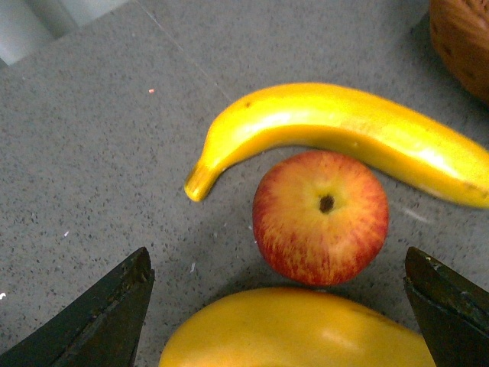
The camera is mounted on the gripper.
From the tips of the fingers, how far forward along the approach axis is the red apple? Report lengths in cm. Leave out the unit. Answer: 3.5
Is the red apple leftward or rightward of the gripper? Answer: right
